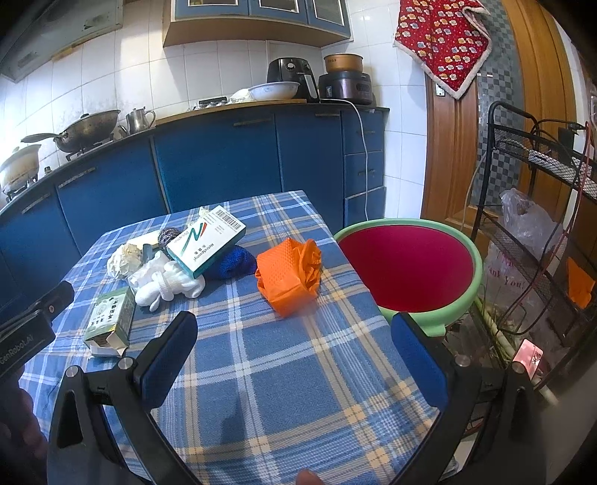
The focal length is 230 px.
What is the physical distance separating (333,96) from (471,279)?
46.54 inches

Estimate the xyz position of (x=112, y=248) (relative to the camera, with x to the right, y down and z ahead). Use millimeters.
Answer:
(-406, 4, 390)

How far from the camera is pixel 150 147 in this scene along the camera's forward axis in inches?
22.67

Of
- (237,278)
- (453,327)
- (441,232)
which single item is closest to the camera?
(237,278)

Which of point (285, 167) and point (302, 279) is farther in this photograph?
point (285, 167)

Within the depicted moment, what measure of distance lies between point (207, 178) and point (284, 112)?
0.399m

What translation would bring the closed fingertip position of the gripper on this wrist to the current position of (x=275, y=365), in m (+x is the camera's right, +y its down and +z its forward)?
(-0.017, 0.058, 0.037)

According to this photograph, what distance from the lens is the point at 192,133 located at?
2.088 ft

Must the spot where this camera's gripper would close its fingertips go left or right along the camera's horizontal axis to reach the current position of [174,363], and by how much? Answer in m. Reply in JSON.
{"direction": "left", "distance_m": 0.052}

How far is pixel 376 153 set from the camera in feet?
4.025

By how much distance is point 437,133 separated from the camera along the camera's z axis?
0.899 meters

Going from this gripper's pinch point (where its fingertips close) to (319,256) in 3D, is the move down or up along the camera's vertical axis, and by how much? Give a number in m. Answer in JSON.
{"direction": "up", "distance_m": 0.026}

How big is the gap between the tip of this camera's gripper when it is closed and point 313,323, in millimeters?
79

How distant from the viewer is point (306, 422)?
12.2cm

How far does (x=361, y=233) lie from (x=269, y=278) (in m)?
0.257

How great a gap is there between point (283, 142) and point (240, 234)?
70.9 centimetres

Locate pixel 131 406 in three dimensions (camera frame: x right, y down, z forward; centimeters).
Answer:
(-4.7, 4.6, 4.1)

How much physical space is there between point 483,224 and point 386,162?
1.020m

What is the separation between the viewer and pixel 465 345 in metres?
0.567

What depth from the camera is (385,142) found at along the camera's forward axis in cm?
124.2

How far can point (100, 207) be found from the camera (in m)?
0.535

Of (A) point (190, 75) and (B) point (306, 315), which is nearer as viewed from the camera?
(B) point (306, 315)

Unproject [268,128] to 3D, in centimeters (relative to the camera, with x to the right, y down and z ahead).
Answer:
(-10.6, -45.6, 79.2)

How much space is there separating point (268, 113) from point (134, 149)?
50.2 cm

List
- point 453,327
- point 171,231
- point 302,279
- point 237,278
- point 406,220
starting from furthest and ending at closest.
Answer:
point 453,327
point 406,220
point 171,231
point 237,278
point 302,279

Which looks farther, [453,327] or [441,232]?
[453,327]

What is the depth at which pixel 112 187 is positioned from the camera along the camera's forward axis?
0.542 m
